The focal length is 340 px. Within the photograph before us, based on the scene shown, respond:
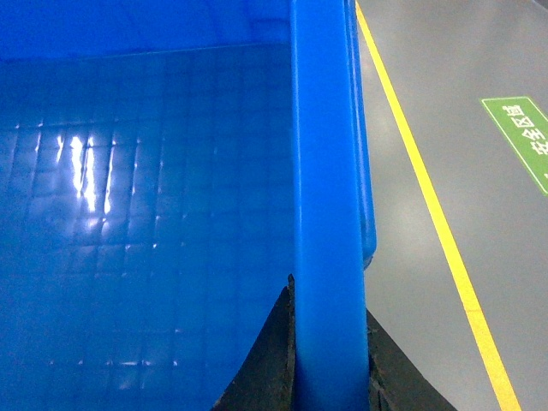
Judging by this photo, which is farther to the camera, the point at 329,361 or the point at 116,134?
the point at 116,134

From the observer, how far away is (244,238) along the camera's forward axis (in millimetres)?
246

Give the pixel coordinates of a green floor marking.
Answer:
(521, 137)

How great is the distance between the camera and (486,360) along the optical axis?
109.2 cm

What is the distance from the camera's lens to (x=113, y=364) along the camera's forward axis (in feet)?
0.756

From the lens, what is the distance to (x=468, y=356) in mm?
1102

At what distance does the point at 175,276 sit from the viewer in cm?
24.3

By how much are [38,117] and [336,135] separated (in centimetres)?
30.8

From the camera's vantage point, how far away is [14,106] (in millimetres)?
297

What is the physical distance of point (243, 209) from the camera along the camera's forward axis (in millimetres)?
253

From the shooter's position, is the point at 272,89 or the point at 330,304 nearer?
the point at 330,304

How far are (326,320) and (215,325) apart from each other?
0.568ft

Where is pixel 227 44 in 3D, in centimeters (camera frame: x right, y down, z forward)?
(-4.3, -14.1, 28.7)

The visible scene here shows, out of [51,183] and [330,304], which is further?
[51,183]

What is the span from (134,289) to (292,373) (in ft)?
0.682

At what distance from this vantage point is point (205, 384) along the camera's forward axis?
22.1cm

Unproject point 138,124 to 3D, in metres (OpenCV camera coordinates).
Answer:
(-0.116, -0.074, 0.284)

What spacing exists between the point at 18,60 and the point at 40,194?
5.00 inches
